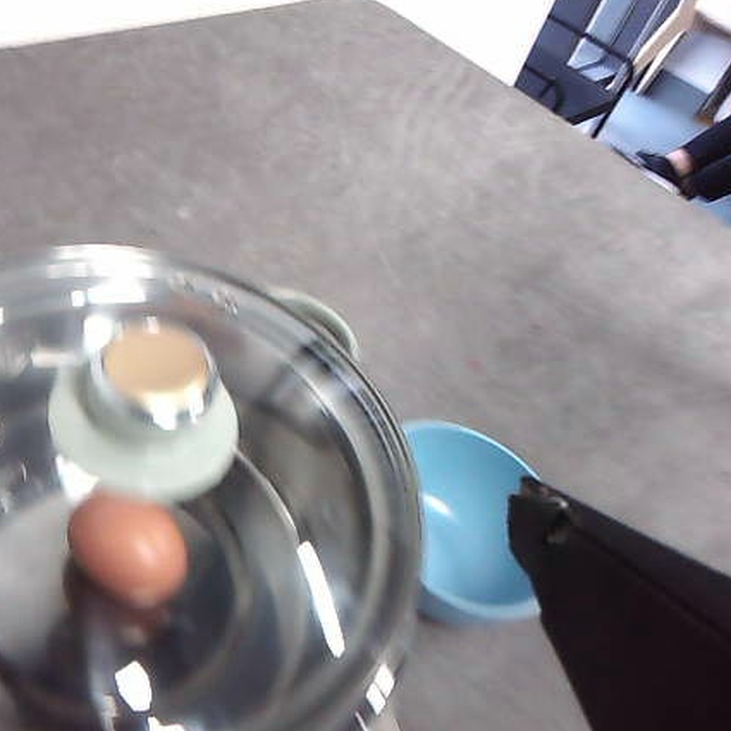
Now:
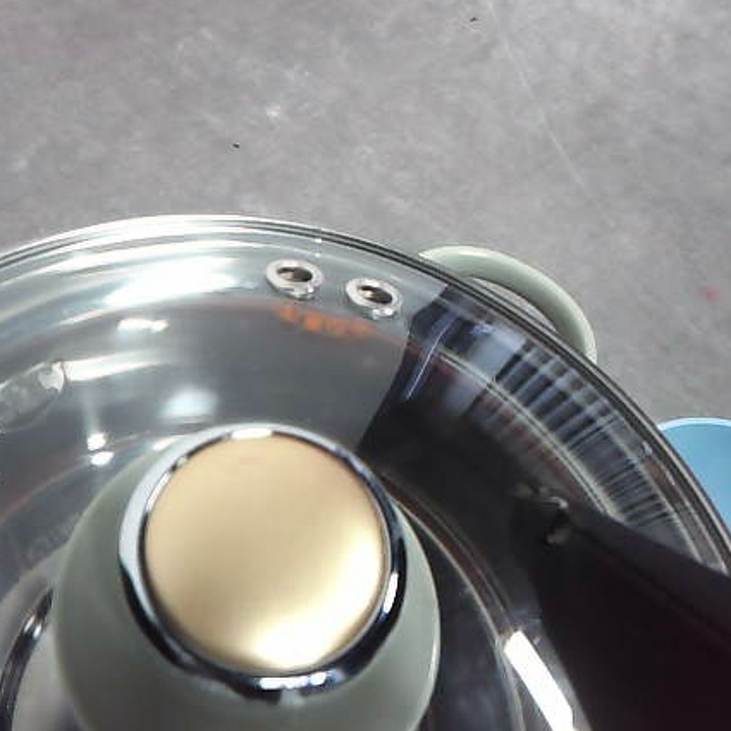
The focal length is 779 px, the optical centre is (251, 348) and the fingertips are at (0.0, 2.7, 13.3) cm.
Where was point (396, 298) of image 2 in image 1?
[239, 303]
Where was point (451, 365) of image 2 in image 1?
[274, 350]
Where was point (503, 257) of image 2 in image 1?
[316, 303]
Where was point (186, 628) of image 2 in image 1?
[122, 395]
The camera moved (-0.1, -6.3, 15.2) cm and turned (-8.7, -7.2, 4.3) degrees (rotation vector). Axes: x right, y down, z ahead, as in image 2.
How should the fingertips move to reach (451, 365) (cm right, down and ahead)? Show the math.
In image 1: (274, 350)
Lens distortion: small
With the camera's turn undone = (274, 350) rotated by (8.7, 7.2, -4.3) degrees = (369, 225)
Disparity in y = 225 − 365 = -140 px
Pixels from centre = 225 − 348 = -123 px
Depth = (focal length × move down − pixels from centre × move ahead) / disparity = (779 × (-6.3) − (-123) × 15.2) / (-140) = (-4907.7 − (-1869.6)) / (-140) = -3038.1 / (-140) = 21.7 cm
Right of the camera = (x − centre x) × depth / focal length = (451 − 251) × 21.7 / 779 = 5.6 cm
Down from the camera = (y − centre y) × depth / focal length = (365 − 348) × 21.7 / 779 = 0.5 cm
From the fingertips = (right, down, depth) − fingertips = (5.6, 0.5, 21.7) − (0.0, 2.7, 13.3) = (5.6, -2.2, 8.4) cm
Would the fingertips close on that exact spot? no
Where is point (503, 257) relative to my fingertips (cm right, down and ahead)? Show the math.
In image 1: (316, 303)
Lens distortion: small
With the camera's turn undone = (316, 303) rotated by (8.7, 7.2, -4.3) degrees = (410, 172)
Disparity in x = 410 − 503 = -93 px
Pixels from centre = 410 − 251 = 159 px
Depth = (focal length × move right − pixels from centre × move ahead) / disparity = (779 × (-0.1) − 159 × 15.2) / (-93) = (-77.9 − 2416.8) / (-93) = -2494.7 / (-93) = 26.8 cm
Right of the camera = (x − centre x) × depth / focal length = (503 − 251) × 26.8 / 779 = 8.7 cm
Down from the camera = (y − centre y) × depth / focal length = (257 − 348) × 26.8 / 779 = -3.1 cm
From the fingertips = (right, down, depth) − fingertips = (8.7, -3.1, 26.8) − (0.0, 2.7, 13.3) = (8.7, -5.8, 13.5) cm
Would the fingertips close on that exact spot? no
